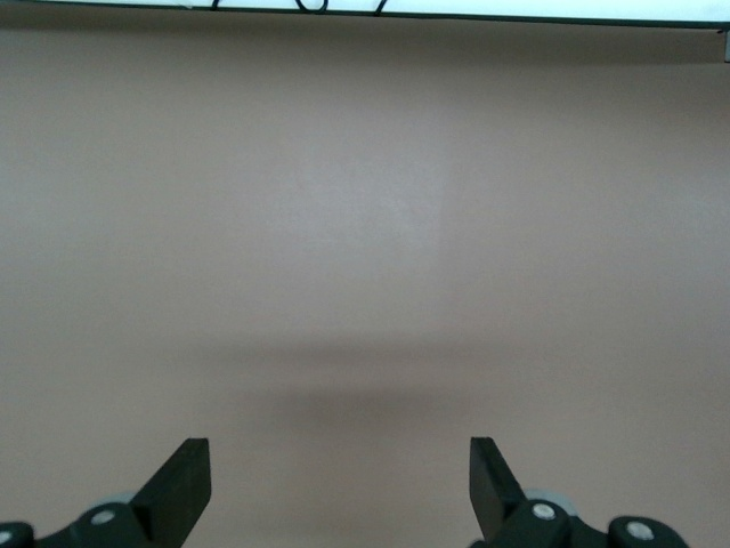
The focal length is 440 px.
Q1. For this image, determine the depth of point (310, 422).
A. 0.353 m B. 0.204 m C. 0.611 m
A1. C

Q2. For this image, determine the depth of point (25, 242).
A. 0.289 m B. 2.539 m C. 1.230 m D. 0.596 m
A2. D

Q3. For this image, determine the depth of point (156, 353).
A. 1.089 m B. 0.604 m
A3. B

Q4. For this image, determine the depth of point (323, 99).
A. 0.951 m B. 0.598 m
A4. B

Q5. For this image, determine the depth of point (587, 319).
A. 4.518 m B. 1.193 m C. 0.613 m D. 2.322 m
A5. C

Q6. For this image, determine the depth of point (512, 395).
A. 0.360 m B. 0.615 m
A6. B

